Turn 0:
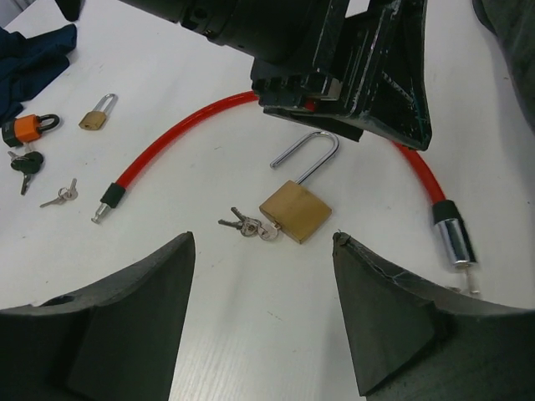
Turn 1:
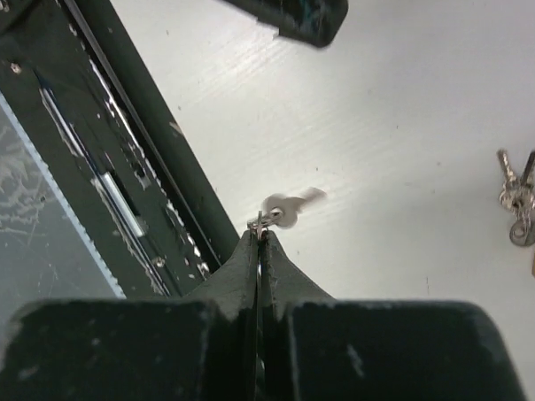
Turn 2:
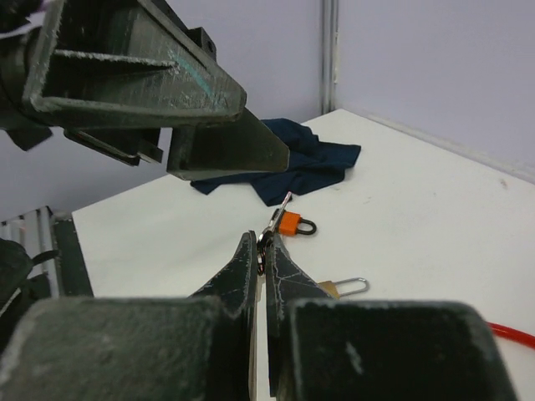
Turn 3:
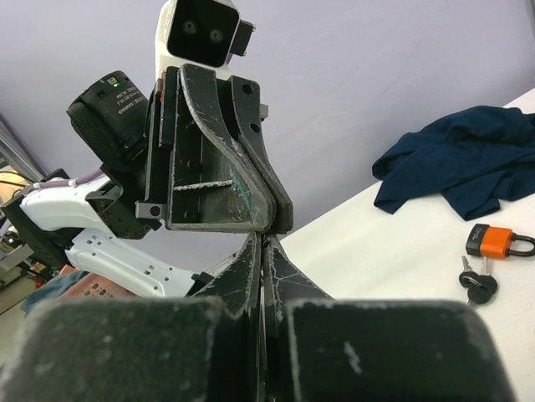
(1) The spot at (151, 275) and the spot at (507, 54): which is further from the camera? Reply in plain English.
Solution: The farther one is the spot at (507, 54).
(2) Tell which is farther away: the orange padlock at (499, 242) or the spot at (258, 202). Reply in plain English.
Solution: That's the orange padlock at (499, 242).
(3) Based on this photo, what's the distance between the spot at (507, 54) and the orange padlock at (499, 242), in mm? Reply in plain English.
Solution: They're about 482 millimetres apart.
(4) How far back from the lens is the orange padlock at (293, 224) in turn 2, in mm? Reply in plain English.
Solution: It's 513 millimetres away.
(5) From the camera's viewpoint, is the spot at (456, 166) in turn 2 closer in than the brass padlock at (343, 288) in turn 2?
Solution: No.
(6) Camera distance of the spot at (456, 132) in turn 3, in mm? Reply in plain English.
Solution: Around 578 millimetres.
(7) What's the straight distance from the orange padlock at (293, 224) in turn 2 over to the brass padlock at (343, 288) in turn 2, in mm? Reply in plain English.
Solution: Somewhere around 129 millimetres.
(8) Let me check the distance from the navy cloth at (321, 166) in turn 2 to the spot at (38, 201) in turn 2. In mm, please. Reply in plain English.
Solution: They're about 563 millimetres apart.
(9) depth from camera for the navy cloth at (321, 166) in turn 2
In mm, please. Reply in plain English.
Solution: It's 627 millimetres away.
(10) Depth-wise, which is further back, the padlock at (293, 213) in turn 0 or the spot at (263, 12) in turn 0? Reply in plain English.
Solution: I'd go with the padlock at (293, 213) in turn 0.
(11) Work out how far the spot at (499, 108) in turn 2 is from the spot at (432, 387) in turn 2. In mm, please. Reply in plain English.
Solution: Roughly 690 millimetres.
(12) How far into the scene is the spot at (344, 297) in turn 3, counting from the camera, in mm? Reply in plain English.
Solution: Roughly 497 millimetres from the viewpoint.
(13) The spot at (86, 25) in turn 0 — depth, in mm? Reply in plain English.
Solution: Depth: 630 millimetres.
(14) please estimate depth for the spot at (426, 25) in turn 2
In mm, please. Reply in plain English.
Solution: I'd estimate 612 millimetres.
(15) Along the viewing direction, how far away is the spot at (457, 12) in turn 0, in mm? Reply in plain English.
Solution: The spot at (457, 12) in turn 0 sits about 465 millimetres away.
